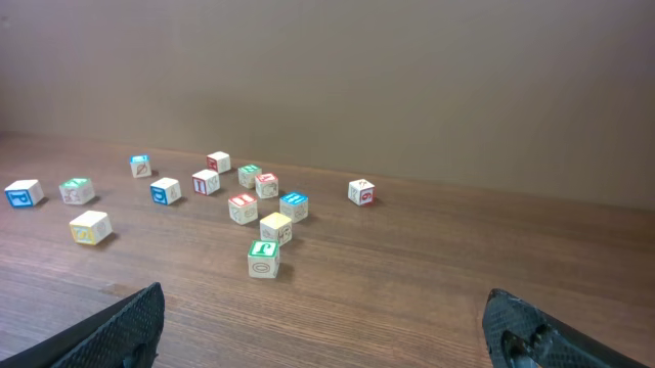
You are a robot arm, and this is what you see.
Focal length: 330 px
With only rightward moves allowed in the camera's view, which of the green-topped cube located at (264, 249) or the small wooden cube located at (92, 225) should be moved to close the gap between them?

the small wooden cube

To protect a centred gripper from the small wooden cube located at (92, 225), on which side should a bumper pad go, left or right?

left

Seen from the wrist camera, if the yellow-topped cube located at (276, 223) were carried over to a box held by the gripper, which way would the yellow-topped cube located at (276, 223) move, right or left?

right

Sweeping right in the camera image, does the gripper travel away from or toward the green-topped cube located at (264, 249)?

away from

